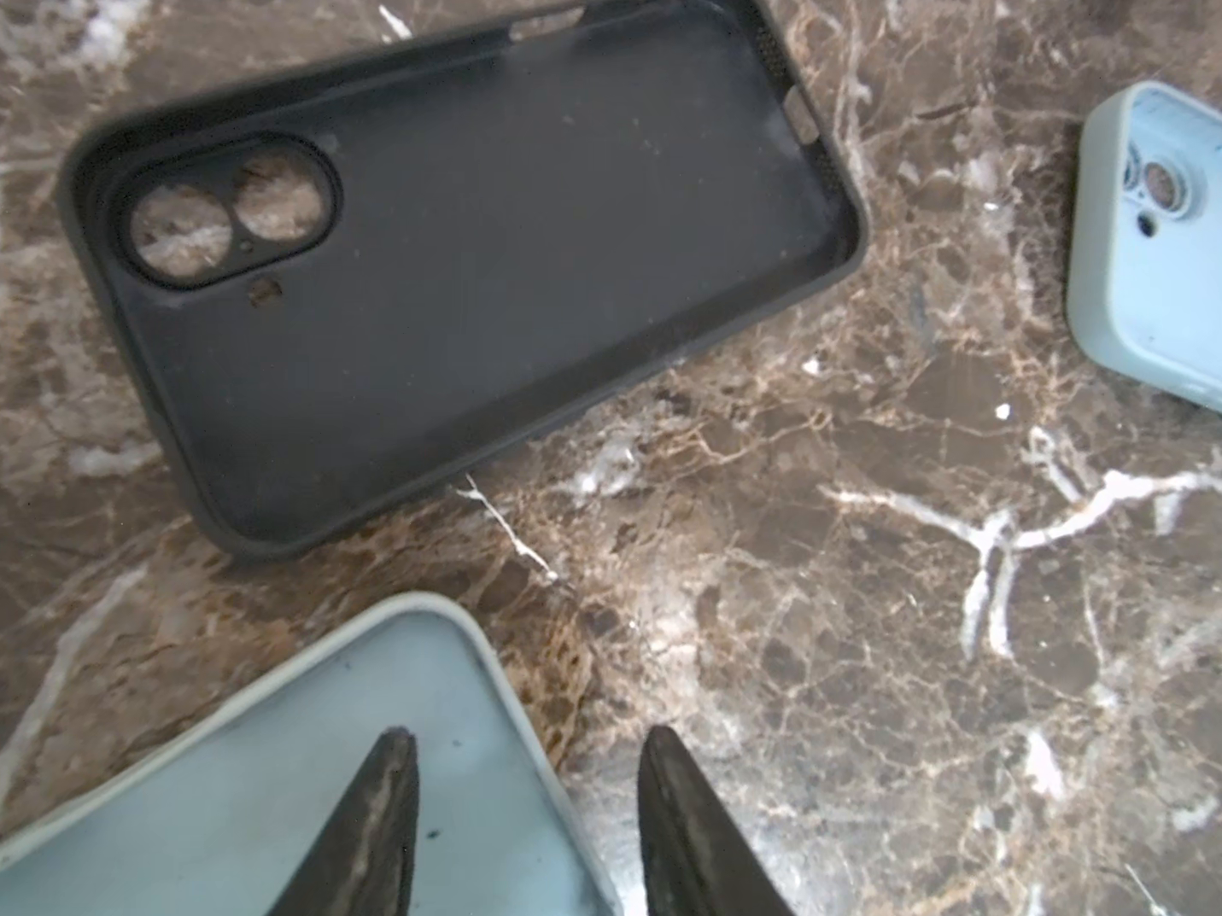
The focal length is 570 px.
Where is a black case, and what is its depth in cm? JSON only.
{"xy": [581, 193], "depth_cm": 12.2}
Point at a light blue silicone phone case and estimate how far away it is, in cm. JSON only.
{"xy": [1196, 200], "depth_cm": 16.5}
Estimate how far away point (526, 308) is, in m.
0.116
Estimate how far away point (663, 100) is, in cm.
13.0
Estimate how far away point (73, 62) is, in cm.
10.6
